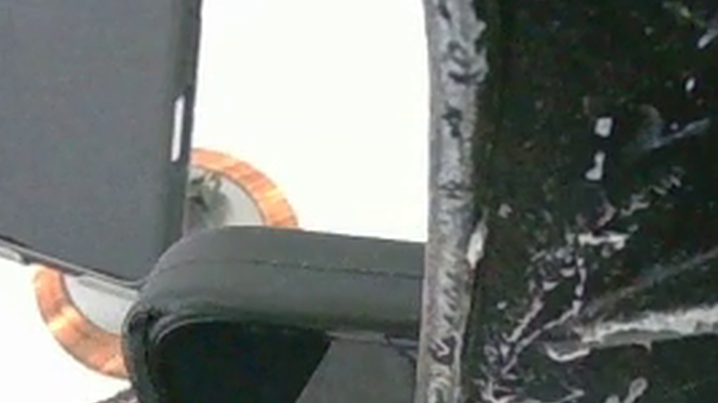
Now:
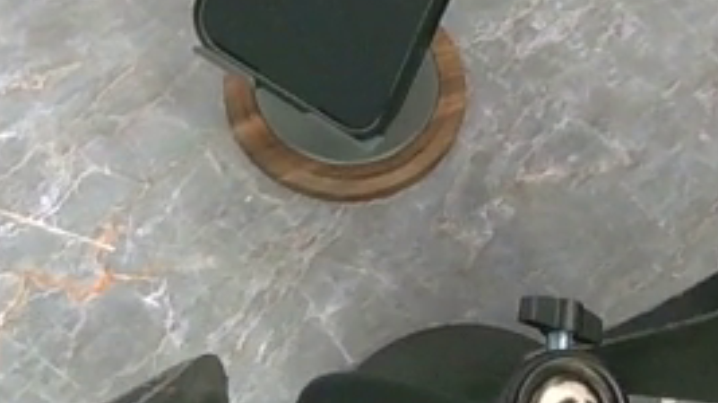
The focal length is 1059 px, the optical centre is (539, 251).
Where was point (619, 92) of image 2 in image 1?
hidden
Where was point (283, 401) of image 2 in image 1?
out of view
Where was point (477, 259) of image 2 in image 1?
out of view
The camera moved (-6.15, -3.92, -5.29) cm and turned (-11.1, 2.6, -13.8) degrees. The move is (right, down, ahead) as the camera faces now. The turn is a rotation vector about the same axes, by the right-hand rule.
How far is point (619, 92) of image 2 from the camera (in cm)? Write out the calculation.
Match in image 1: hidden, so can't triangulate
Estimated depth ≈ 44.1 cm
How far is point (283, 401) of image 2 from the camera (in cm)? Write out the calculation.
Match in image 1: out of view, so can't triangulate
Estimated depth ≈ 38.0 cm
